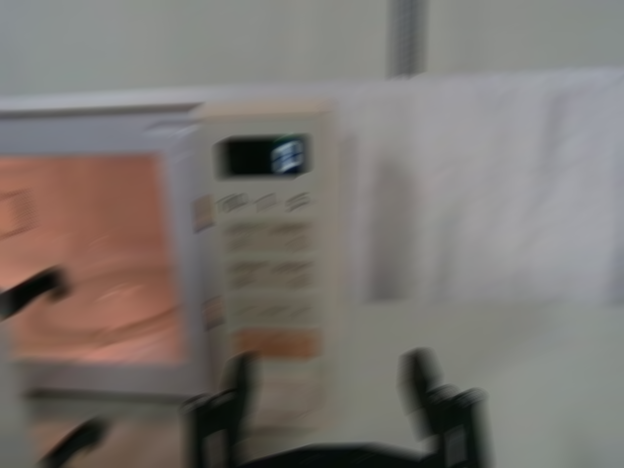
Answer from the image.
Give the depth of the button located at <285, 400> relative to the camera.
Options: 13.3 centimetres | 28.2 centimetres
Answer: 28.2 centimetres
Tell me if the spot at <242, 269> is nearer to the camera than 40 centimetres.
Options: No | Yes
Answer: Yes
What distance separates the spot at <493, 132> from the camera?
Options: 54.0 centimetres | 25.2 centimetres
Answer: 54.0 centimetres
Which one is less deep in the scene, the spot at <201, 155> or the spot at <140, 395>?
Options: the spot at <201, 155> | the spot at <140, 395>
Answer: the spot at <201, 155>
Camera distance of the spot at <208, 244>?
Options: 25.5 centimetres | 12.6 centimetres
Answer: 25.5 centimetres
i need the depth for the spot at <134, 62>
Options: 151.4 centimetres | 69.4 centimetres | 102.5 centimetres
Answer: 69.4 centimetres
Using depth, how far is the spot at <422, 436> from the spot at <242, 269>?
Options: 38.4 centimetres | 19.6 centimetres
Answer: 19.6 centimetres
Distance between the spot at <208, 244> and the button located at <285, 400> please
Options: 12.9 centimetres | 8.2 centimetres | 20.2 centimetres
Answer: 12.9 centimetres
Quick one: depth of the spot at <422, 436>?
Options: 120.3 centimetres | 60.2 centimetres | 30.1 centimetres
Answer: 30.1 centimetres
